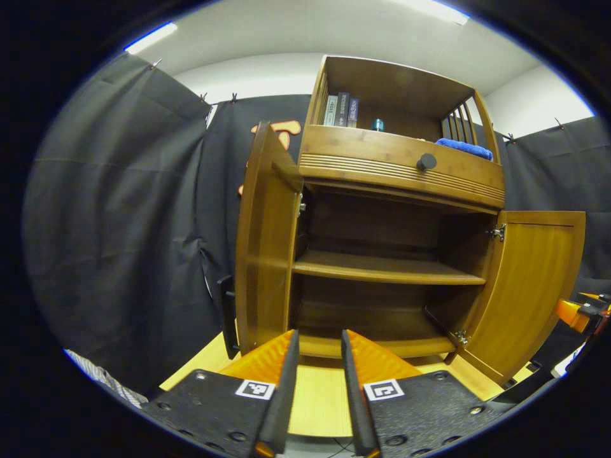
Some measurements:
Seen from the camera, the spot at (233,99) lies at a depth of 105 cm.
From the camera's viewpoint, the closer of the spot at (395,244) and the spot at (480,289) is the spot at (480,289).
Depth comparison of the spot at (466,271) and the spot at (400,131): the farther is the spot at (400,131).
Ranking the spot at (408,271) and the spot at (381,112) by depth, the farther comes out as the spot at (381,112).
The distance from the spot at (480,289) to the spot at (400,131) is 81 cm.
